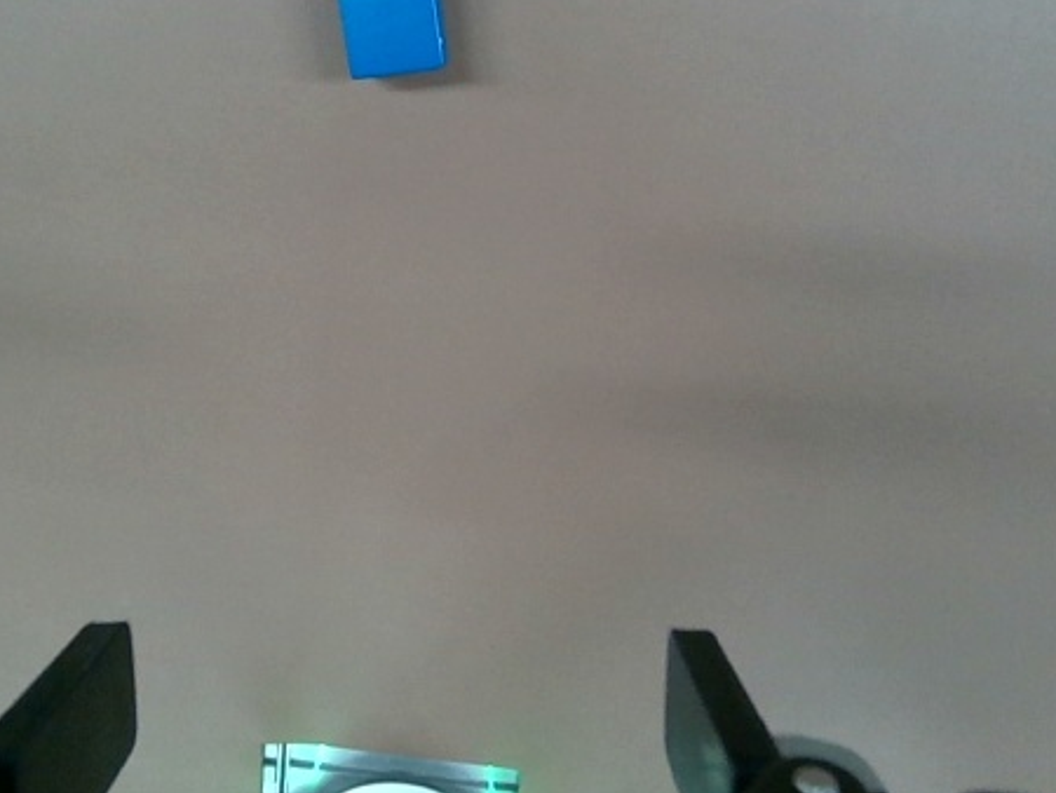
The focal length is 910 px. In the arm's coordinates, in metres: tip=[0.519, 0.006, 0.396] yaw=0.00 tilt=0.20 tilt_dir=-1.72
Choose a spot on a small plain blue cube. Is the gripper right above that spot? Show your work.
Small plain blue cube: at (388, 10)
Going straight down, the gripper lands at: (465, 214)
Gap right in the image ≈ -0.037 m
Gap up in the image ≈ 0.114 m
Image right, in the arm's axes = (cos(yaw), sin(yaw)) = (cos(0.00), sin(0.00)) = (1.000, 0.000)
Image up, in the arm's axes = (-sin(yaw), cos(yaw)) = (0.000, 1.000)
Move = gap right * image right + gap up * image up = -0.037 * (1.000, 0.000) + 0.114 * (0.000, 1.000) = (-0.037, 0.114) m
New position = tip + move = (0.519, 0.006) + (-0.037, 0.114) = (0.482, 0.120) m
Distance to move = sqrt((-0.037)^2 + 0.114^2) = 0.120 m
Lined up (within 0.02 m)? 0.120 >= 0.02, so no
